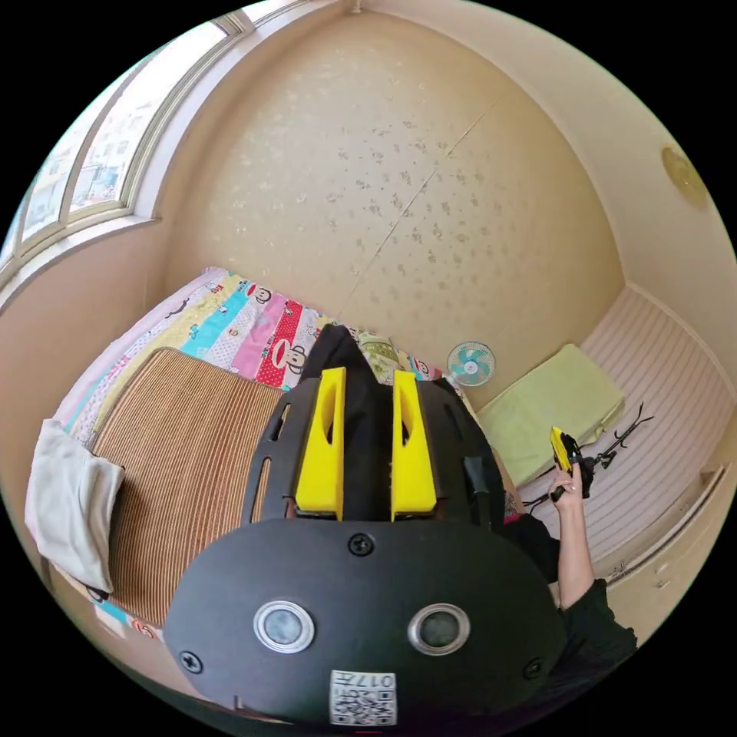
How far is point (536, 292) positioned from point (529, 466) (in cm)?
168.2

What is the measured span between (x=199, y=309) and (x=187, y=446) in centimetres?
71.9

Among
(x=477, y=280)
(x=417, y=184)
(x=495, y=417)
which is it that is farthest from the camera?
(x=495, y=417)

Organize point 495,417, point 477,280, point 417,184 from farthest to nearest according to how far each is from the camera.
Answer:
point 495,417 → point 477,280 → point 417,184

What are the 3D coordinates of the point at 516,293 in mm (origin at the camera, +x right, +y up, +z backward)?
(1216, 707, -1526)

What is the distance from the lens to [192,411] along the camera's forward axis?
1.765 feet

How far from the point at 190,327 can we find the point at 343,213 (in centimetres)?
106.4

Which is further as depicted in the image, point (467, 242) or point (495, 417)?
point (495, 417)

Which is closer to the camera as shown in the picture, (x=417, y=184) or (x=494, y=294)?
(x=417, y=184)

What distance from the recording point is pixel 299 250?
1.20 meters

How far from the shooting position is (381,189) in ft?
3.35

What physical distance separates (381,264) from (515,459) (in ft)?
7.39

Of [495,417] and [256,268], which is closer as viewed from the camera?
[256,268]

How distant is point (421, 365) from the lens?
5.906 ft

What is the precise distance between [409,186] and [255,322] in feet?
3.99

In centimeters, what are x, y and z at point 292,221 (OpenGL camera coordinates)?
(-50.3, 96.0, -108.1)

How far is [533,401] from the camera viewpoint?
200.1 centimetres

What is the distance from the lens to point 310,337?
3.931ft

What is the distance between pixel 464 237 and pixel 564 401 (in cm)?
192.4

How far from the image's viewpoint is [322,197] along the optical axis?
101.7 cm

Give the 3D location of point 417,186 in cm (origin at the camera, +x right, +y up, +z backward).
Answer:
(27.2, 117.5, -101.7)

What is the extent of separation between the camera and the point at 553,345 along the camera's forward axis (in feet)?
6.27

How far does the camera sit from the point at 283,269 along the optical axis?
1.26 metres
